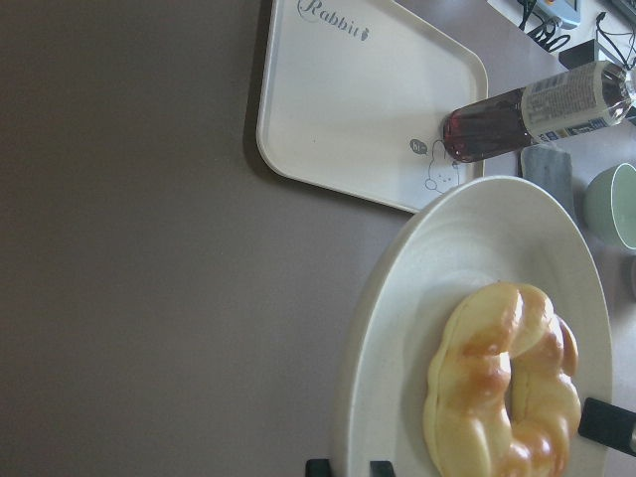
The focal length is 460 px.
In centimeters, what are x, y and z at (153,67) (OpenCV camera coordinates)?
(-12.6, -13.3, 35.3)

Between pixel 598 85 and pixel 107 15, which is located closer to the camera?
pixel 107 15

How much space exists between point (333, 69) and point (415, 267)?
316 millimetres

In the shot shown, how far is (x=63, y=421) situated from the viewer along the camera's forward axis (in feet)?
0.991

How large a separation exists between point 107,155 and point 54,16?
0.099 metres

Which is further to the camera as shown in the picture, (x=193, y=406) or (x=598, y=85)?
(x=598, y=85)

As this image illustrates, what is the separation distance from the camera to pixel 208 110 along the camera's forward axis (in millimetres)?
376

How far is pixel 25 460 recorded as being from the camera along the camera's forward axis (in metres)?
0.288

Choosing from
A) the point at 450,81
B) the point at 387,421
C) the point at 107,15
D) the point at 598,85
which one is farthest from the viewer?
the point at 450,81

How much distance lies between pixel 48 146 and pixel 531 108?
41.9cm

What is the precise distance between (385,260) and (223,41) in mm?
305

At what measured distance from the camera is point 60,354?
0.304 meters

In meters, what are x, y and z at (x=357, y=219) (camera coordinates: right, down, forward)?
(0.038, -0.022, 0.459)

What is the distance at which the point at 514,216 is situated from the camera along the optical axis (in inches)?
8.66

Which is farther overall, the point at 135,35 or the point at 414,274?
the point at 135,35

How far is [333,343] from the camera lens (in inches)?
17.03

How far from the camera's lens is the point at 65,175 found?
31.2 centimetres

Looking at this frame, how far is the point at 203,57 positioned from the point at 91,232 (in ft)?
0.546

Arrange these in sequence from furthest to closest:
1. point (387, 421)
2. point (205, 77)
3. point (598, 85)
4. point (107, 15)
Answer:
point (598, 85)
point (205, 77)
point (107, 15)
point (387, 421)

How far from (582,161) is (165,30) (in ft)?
2.184

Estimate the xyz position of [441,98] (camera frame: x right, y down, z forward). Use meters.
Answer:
(0.145, -0.168, 0.545)

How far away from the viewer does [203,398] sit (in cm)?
35.7

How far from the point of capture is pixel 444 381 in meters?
0.193
